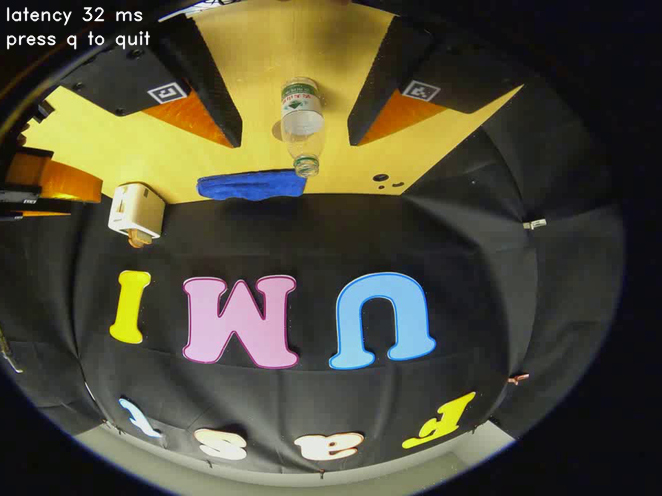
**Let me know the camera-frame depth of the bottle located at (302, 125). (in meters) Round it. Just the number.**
0.24

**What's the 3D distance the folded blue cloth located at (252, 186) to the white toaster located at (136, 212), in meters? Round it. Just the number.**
0.39

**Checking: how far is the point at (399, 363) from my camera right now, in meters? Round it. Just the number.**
0.56

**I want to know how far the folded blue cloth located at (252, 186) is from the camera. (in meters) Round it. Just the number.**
0.60

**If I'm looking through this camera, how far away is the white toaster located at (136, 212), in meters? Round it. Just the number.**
0.47

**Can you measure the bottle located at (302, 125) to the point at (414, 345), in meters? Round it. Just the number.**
0.68

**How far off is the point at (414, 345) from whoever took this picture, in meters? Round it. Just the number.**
0.58

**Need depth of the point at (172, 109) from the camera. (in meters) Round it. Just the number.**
0.07

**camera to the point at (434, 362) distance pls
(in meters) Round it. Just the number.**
0.57

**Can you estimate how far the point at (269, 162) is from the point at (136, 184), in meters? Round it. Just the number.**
0.45

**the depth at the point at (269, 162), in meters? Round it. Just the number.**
0.53

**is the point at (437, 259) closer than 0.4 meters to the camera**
No

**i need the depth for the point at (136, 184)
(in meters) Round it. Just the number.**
0.46

